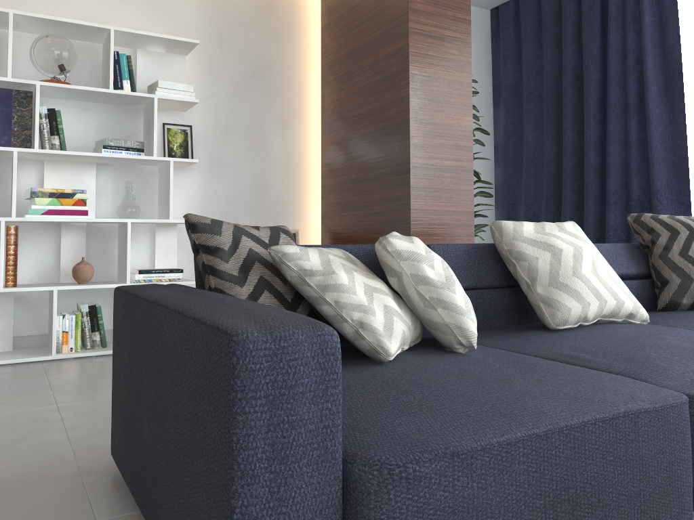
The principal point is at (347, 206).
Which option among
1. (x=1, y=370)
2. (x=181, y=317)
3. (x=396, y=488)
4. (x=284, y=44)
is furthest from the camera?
(x=284, y=44)

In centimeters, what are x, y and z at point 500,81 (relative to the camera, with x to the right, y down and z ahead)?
(127, -104, 495)

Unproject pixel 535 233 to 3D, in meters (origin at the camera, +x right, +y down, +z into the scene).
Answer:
(0.69, 0.10, 2.19)

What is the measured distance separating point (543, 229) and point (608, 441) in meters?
1.19

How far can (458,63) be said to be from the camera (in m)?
3.47

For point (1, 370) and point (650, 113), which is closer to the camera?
point (1, 370)

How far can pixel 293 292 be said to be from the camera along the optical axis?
5.28 feet

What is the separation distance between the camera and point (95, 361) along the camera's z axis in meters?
3.10

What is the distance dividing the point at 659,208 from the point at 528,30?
1.75 m

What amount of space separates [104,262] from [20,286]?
19.7 inches

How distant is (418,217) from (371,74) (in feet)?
3.15

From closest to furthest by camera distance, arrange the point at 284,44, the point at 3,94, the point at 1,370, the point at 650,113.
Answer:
the point at 1,370, the point at 3,94, the point at 650,113, the point at 284,44

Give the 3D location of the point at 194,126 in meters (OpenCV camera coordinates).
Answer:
(-0.98, -0.51, 3.85)

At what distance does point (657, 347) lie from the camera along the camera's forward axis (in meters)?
1.67

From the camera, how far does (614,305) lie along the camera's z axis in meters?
2.09

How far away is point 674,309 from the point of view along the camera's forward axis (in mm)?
2525

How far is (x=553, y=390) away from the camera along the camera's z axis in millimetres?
1242

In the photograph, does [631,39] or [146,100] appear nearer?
[146,100]

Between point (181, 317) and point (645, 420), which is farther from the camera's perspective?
point (645, 420)

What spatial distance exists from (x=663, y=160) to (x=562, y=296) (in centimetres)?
220

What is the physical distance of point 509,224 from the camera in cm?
221

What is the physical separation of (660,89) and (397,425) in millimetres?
3517

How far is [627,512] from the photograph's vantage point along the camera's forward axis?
113cm
